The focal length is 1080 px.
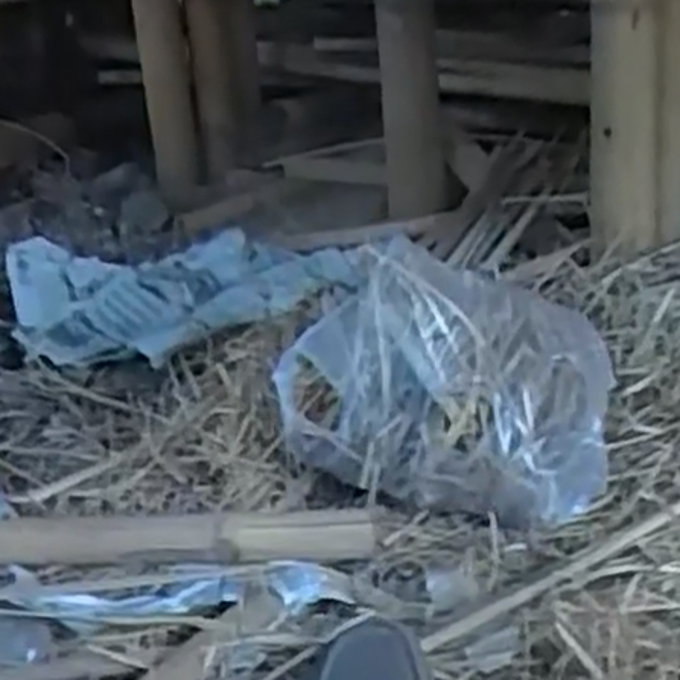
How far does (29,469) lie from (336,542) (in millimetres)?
381

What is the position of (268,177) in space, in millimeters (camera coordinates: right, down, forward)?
(-134, -305, 2021)

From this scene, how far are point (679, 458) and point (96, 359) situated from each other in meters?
0.73

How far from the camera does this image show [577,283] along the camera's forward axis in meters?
1.32

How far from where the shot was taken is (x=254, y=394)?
3.492ft

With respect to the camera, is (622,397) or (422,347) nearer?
(422,347)

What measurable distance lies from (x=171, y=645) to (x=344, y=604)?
143mm

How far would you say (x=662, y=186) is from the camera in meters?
1.38

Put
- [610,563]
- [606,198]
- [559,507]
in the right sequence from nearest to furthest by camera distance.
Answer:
1. [610,563]
2. [559,507]
3. [606,198]

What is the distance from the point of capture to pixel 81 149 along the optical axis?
230.1 centimetres

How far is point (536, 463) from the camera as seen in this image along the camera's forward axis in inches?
37.08

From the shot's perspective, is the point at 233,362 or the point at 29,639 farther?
the point at 233,362

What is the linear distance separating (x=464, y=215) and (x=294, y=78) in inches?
27.15

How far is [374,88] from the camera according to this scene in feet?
6.98

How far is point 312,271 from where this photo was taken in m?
1.48

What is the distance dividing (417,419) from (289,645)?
23.1 centimetres

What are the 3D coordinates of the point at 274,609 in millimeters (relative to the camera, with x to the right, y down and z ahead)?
(-53, 219, 896)

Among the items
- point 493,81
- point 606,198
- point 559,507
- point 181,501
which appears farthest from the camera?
point 493,81

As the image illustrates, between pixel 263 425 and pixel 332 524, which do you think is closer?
pixel 332 524

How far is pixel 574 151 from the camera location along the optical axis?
1.88 meters

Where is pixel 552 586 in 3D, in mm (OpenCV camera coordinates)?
(171, 197, 874)

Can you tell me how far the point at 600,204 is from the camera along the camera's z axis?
55.73 inches

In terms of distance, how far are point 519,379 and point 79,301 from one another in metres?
0.72
